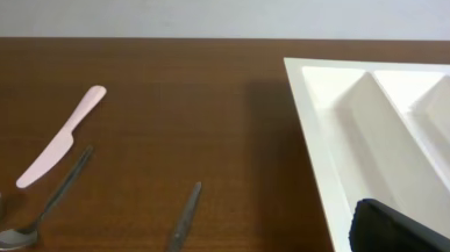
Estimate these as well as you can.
<question>need the TCP aimed at the spoon @ [15, 238], camera frame up or down?</question>
<answer>Down</answer>
<question>How far apart are the fingertips and the pink knife, in centimetres? Round it.</question>
<answer>About 31 centimeters</answer>
<question>fingertips to the utensil handle @ [95, 93] under 70 centimeters? Answer yes or no.</question>
<answer>Yes</answer>
<question>Which way is the spoon @ [15, 238] from the gripper, left or right?</question>
<answer>Left</answer>
